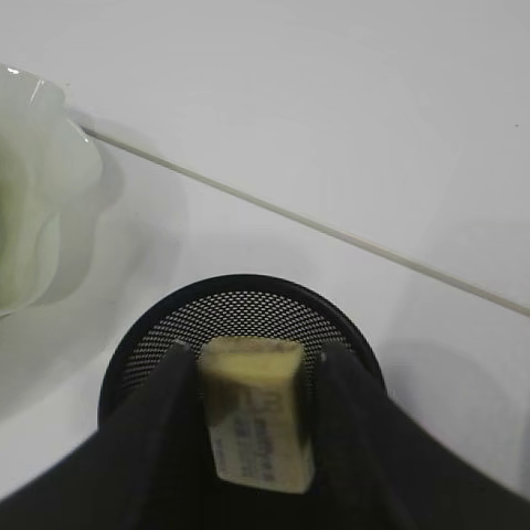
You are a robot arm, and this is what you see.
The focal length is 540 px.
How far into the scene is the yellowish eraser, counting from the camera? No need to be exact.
107 mm.
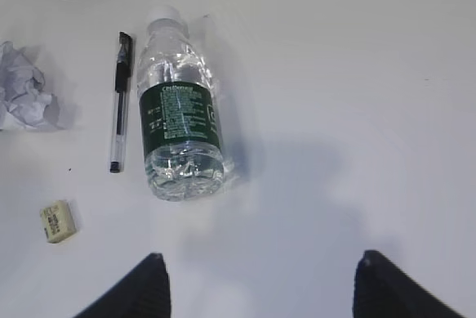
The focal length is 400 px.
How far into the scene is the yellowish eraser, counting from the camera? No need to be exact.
353 mm.
